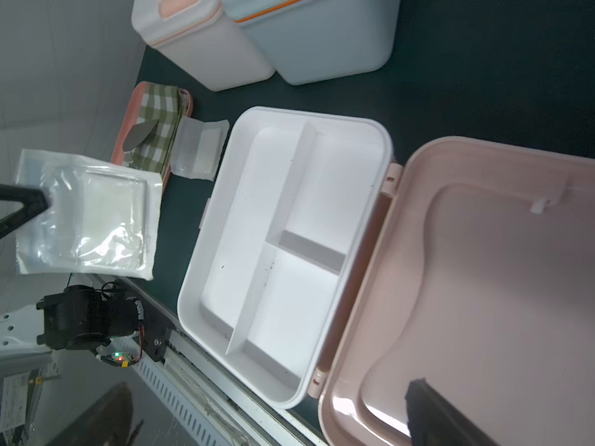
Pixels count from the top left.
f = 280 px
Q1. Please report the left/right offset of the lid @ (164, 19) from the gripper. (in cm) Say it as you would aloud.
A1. twelve centimetres left

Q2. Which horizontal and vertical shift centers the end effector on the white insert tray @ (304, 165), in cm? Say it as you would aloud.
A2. four centimetres right / three centimetres up

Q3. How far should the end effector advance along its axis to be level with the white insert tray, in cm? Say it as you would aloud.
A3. twenty centimetres

